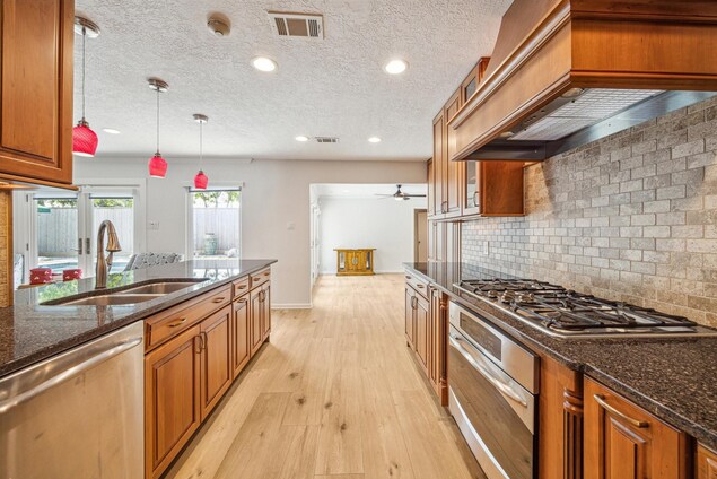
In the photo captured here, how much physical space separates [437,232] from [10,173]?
3.93m

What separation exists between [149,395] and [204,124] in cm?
303

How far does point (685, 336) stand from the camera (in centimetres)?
96

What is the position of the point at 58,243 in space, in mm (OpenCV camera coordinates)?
(-4912, 66, 4950)

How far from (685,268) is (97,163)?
22.4 ft

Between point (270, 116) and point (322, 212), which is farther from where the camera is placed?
point (322, 212)

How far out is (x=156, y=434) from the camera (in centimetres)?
138

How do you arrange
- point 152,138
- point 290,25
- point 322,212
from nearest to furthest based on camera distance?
point 290,25, point 152,138, point 322,212

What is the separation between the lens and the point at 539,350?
994mm

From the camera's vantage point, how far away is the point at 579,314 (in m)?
1.17

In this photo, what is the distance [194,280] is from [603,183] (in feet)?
8.51

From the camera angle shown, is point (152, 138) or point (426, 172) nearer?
point (152, 138)

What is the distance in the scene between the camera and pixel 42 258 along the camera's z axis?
4.95m

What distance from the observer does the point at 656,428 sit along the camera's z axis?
64 centimetres

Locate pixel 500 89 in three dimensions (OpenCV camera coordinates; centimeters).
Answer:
(64, -67, 135)

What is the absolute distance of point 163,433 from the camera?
1.43 meters

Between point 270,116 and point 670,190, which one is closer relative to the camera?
point 670,190

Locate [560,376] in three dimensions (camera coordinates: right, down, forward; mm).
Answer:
(611, 414, 909)

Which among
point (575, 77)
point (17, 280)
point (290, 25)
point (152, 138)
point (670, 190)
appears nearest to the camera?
point (575, 77)

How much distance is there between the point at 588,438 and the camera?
2.70 feet

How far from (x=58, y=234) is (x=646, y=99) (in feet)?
23.4

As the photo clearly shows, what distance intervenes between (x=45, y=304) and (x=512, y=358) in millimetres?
2068

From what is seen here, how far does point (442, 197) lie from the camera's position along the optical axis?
9.77 ft
